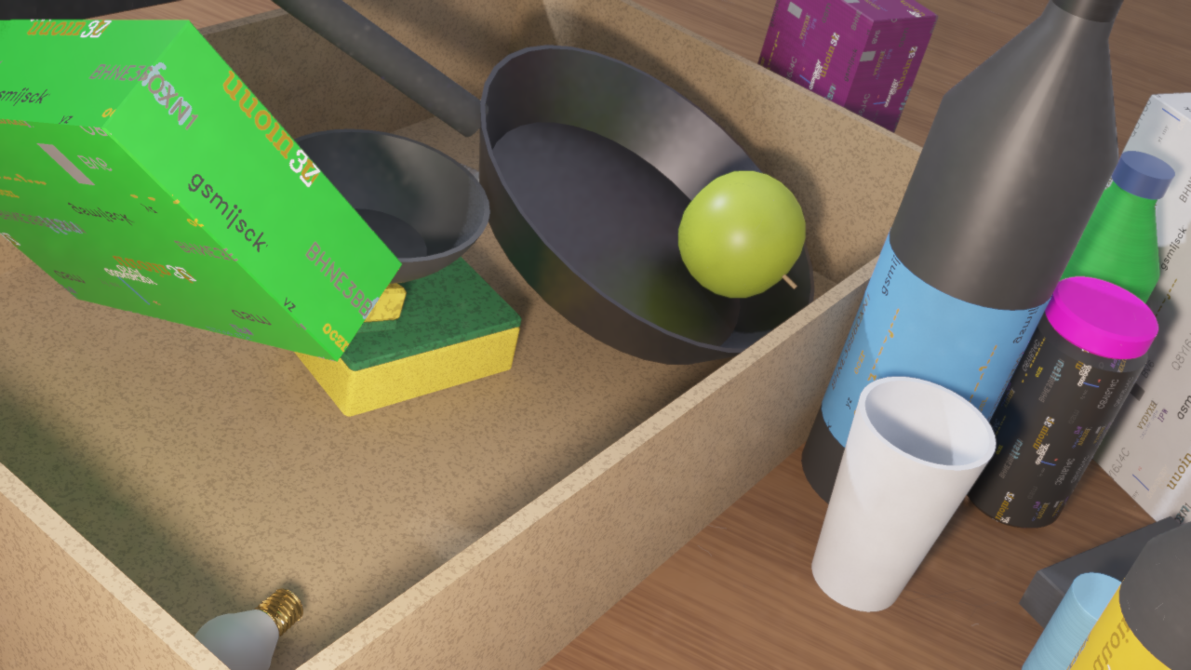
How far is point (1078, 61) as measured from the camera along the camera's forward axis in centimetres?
60.7

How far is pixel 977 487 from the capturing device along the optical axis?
0.77 metres

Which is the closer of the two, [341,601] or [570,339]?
[341,601]

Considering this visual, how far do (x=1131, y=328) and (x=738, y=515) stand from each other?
229mm

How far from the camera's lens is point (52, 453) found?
662 mm

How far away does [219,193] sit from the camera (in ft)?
1.68

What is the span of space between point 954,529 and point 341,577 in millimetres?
347

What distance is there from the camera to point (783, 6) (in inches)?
37.27

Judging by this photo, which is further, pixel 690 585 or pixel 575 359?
pixel 575 359

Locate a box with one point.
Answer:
[175,188]

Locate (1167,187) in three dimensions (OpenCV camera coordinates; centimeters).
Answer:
(31.2, -8.0, 73.2)

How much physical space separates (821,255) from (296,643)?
19.28 inches

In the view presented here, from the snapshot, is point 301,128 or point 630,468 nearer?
point 630,468

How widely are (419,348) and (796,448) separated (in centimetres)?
23.0

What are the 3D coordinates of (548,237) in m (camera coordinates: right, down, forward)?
(-0.027, -0.057, 0.783)

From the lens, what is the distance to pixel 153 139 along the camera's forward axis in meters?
0.49

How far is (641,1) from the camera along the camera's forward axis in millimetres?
1291

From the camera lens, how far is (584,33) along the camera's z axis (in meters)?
1.00

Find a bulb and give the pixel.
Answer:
[251,632]
